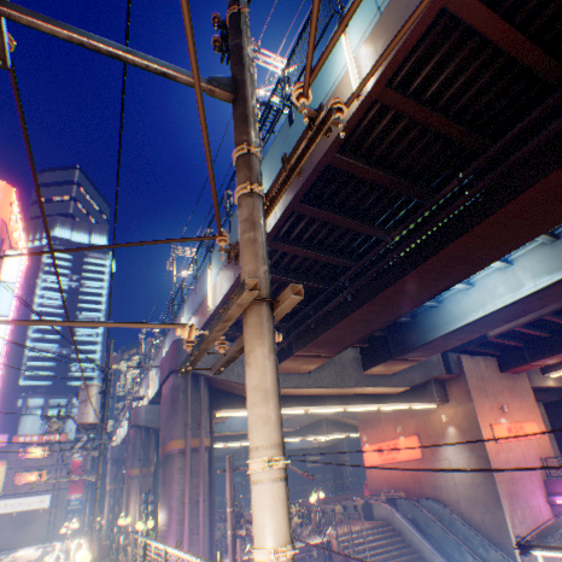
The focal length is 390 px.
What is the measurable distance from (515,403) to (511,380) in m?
1.60

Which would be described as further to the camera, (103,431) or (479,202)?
(103,431)

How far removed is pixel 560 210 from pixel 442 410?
1936 cm

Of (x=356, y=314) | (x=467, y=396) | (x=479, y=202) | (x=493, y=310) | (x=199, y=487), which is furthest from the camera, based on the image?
(x=467, y=396)

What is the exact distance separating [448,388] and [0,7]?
1032 inches

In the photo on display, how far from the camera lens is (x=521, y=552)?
32.4 ft

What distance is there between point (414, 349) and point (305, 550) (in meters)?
12.9

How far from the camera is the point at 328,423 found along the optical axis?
115 feet

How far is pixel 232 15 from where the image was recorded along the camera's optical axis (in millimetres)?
3990

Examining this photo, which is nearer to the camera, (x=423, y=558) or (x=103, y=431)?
(x=103, y=431)

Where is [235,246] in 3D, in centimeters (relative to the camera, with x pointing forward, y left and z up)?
(362, 40, 30)

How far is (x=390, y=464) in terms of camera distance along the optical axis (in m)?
27.8

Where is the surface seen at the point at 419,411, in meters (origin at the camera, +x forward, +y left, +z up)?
(25.93, -9.82, -9.30)

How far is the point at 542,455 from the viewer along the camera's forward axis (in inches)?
887

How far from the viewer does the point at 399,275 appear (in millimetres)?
10712

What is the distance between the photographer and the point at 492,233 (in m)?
8.91

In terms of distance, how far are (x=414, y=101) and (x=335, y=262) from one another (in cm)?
553

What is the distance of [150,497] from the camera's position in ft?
68.2

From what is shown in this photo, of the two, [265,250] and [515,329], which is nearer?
[265,250]

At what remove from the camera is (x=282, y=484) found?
2043mm

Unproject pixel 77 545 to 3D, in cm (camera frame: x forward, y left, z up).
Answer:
(3572, 1832, -2420)

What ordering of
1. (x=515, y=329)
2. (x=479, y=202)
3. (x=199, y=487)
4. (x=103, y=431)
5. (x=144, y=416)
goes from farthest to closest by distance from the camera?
1. (x=144, y=416)
2. (x=515, y=329)
3. (x=103, y=431)
4. (x=199, y=487)
5. (x=479, y=202)

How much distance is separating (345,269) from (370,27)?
289 inches
